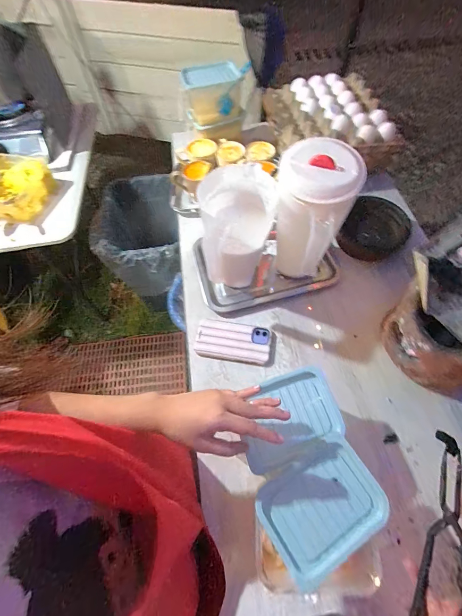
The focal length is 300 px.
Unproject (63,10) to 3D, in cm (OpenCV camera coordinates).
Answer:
(-65.0, -115.6, 107.5)

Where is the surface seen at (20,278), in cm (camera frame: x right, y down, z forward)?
(-95.6, -14.1, 136.1)

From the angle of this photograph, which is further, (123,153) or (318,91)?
(123,153)

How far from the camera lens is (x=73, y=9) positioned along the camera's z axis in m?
1.065

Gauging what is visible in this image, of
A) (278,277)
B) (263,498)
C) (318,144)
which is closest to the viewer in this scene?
(263,498)

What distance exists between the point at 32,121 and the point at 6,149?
0.116 metres

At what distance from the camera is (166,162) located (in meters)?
1.289

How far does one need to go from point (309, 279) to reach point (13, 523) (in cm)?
60.4

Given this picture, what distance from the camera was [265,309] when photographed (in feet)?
2.121

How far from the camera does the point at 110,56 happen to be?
1.242 m

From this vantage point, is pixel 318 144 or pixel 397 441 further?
pixel 397 441

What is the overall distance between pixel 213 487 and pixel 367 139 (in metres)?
0.816

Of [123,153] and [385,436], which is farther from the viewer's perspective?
[123,153]

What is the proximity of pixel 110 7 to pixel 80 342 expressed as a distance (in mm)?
1308

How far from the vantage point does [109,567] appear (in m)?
0.218

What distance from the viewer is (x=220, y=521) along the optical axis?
0.503m

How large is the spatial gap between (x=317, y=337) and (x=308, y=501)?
0.959 feet

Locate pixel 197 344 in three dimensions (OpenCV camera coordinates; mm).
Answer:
(-67, 70, 607)

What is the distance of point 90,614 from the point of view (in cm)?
19.5

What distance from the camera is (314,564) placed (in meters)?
0.387

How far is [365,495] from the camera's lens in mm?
404

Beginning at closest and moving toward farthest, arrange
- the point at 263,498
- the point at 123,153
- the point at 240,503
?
the point at 263,498 < the point at 240,503 < the point at 123,153

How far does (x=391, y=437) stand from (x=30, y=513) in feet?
1.763
